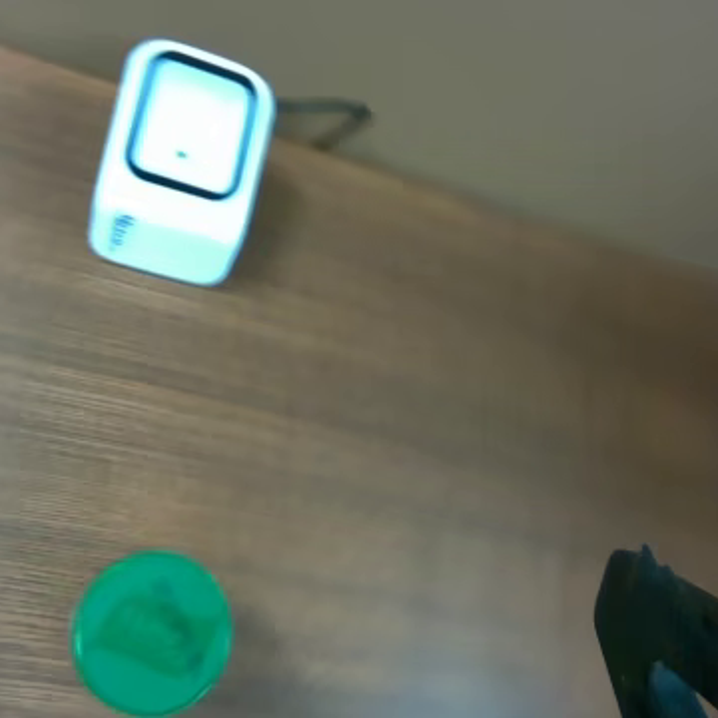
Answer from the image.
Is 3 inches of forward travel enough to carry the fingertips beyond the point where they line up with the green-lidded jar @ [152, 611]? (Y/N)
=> N
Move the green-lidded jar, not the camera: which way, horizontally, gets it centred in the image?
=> right
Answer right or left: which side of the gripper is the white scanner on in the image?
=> left
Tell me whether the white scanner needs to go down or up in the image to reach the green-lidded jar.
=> down
